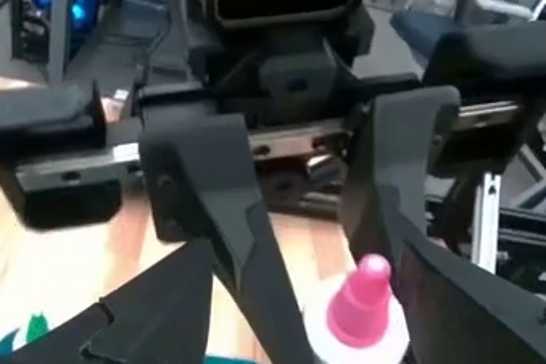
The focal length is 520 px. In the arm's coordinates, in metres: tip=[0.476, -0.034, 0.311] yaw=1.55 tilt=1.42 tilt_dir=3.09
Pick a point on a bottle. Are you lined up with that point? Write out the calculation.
Bottle: at (359, 337)
Spot straight below the gripper: (279, 351)
Offset right in the picture ≈ 0.017 m
Offset up in the picture ≈ 0.001 m
Picture right, in the arm's axes = (cos(yaw), sin(yaw)) = (cos(1.55), sin(1.55)) = (0.021, 1.000)
Picture up, in the arm's axes = (-sin(yaw), cos(yaw)) = (-1.000, 0.021)
Move = offset right × picture right + offset up × picture up = 0.017 × (0.021, 1.000) + 0.001 × (-1.000, 0.021) = (-0.001, 0.017) m
Goal = tip + move = (0.476, -0.034) + (-0.001, 0.017) = (0.475, -0.017) m
Length of the move = √((-0.001)² + 0.017²) = 0.017 m
Lined up (within 0.02 m)? 0.017 < 0.02, so yes
